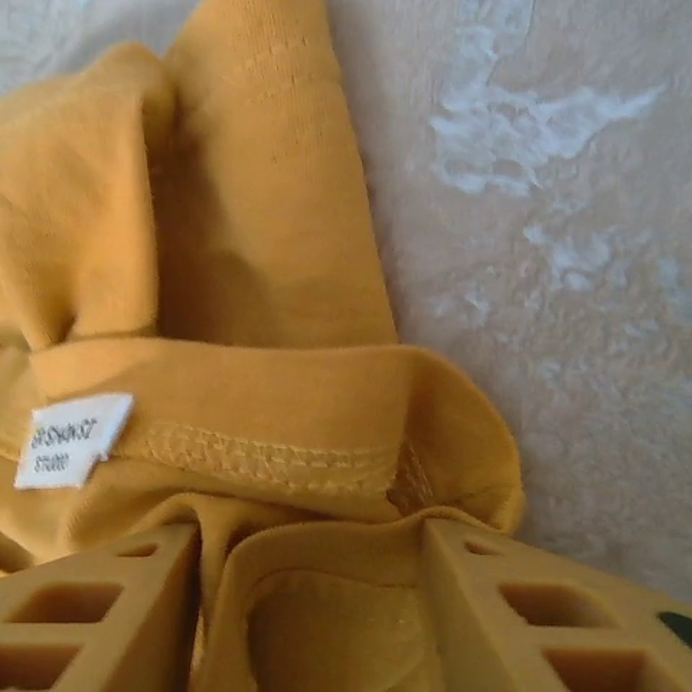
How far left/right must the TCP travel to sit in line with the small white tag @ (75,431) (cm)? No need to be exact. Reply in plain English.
The sideways correction needed to align the end effector with the small white tag @ (75,431) is 4 cm to the left.

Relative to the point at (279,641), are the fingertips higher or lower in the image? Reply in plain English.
In the image, the fingertips appear higher than the point at (279,641).

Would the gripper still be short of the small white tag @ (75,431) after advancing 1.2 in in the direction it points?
nope

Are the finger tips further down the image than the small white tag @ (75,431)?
Yep.

